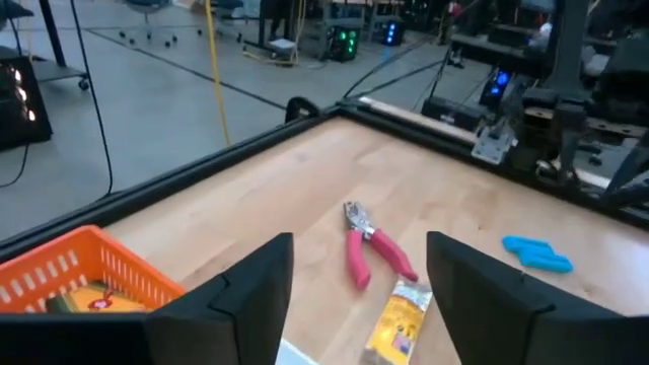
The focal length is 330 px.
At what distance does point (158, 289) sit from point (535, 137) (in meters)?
0.580

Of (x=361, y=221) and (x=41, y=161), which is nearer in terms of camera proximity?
(x=361, y=221)

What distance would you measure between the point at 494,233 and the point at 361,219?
0.616 feet

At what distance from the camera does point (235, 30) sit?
202.44 inches

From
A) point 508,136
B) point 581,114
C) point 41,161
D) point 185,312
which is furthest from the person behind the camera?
point 41,161

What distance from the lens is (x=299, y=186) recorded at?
1.498ft

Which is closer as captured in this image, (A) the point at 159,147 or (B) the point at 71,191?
(B) the point at 71,191

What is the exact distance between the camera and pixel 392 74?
4523 millimetres

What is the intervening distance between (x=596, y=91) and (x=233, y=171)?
439mm

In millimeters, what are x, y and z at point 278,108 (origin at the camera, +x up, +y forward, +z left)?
(707, 3018, 450)

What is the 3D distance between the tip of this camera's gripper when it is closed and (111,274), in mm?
244

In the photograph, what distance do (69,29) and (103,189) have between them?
9.354 feet

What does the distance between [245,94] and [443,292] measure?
10.954 feet

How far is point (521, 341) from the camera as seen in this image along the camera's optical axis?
2.42 inches

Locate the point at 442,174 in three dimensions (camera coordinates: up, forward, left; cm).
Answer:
(1.9, 55.1, -19.4)

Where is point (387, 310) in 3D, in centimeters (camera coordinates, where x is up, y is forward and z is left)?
(-10.8, 28.3, -5.2)

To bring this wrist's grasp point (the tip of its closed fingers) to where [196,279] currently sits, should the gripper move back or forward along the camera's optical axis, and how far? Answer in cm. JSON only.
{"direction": "forward", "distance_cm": 19.2}

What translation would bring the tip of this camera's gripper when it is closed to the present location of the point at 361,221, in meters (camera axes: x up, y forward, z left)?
(-0.023, 0.277, -0.030)

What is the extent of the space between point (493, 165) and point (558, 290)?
572 mm

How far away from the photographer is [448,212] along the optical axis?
46.0 centimetres

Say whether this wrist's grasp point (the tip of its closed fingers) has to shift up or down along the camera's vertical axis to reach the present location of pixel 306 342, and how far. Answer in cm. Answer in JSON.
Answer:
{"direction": "down", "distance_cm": 10.9}

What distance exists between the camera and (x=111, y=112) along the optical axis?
2.444 m

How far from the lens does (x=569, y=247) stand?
1.413 ft

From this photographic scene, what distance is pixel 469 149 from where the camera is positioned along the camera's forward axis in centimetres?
61.6

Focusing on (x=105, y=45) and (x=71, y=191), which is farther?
(x=105, y=45)

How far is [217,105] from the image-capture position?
2.866 meters

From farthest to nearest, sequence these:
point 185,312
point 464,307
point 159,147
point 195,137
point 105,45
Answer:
1. point 105,45
2. point 195,137
3. point 159,147
4. point 464,307
5. point 185,312
